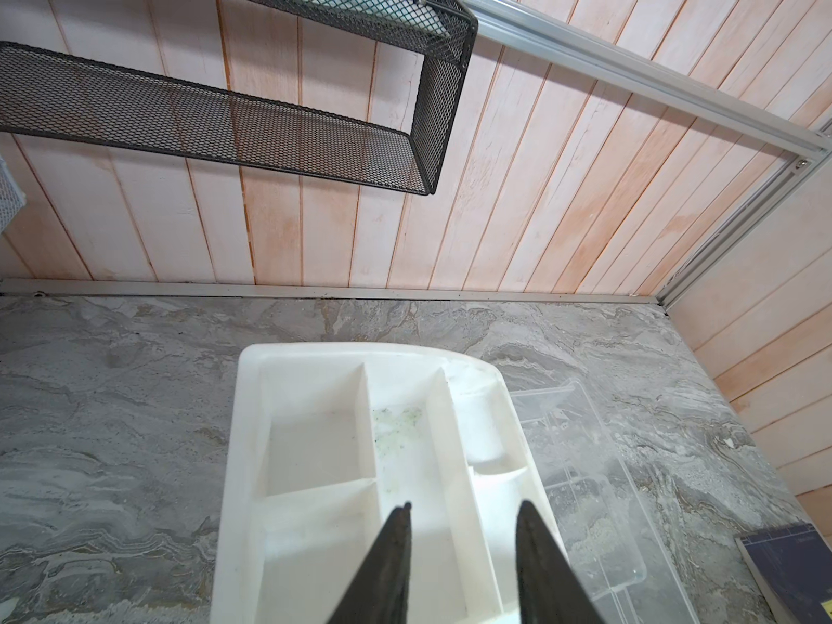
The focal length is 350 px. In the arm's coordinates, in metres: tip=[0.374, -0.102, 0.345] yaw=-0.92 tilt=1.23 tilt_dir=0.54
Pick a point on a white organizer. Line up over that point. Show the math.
White organizer: at (369, 425)
Where the gripper would land: (357, 620)
Gap right in the image ≈ -0.027 m (measured parallel to the ground, though from here the point appears right of the landing spot)
Gap up in the image ≈ 0.058 m
Image right, in the arm's axes = (cos(yaw), sin(yaw)) = (cos(-0.92), sin(-0.92)) = (0.606, -0.796)
Image up, in the arm's axes = (-sin(yaw), cos(yaw)) = (0.796, 0.606)
Move = gap right · image right + gap up · image up = -0.027 · (0.606, -0.796) + 0.058 · (0.796, 0.606) = (0.030, 0.057) m
New position = tip + move = (0.374, -0.102) + (0.030, 0.057) = (0.404, -0.045) m
Length of the move = √(0.030² + 0.057²) = 0.064 m
Lined up before the move (within 0.02 m)? 0.064 ≥ 0.02, so no
